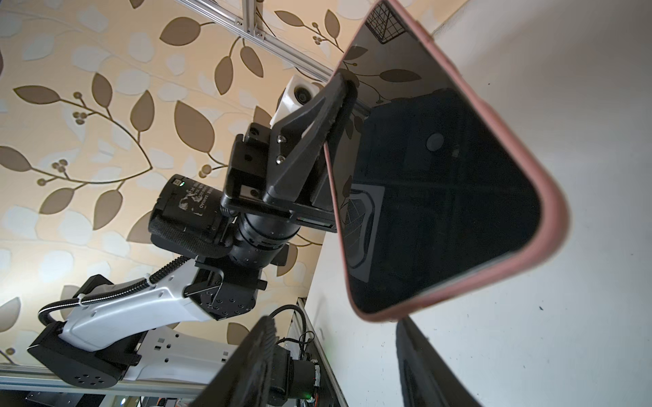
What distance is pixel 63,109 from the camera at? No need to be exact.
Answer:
around 59 centimeters
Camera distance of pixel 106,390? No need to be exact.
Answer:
around 36 centimeters
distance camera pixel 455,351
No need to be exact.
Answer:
around 25 centimeters
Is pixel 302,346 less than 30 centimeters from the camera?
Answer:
no
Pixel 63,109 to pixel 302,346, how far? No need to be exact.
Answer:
around 84 centimeters
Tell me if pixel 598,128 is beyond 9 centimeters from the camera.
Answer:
yes
